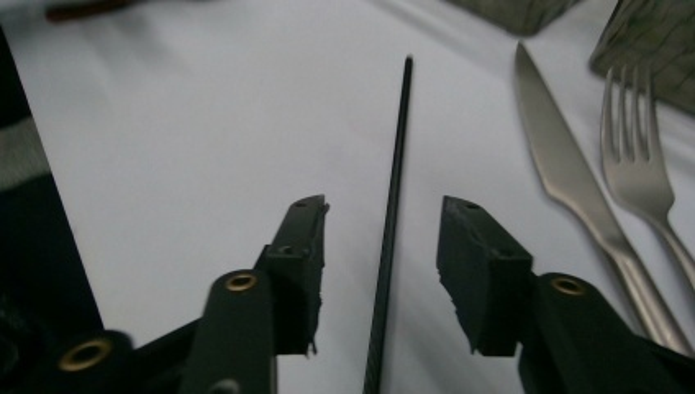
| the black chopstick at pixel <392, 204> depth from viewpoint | 16cm |
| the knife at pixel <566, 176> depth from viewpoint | 15cm |
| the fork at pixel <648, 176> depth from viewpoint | 15cm |
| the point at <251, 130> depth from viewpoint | 20cm |
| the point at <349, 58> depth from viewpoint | 22cm |
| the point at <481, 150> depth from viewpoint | 17cm |
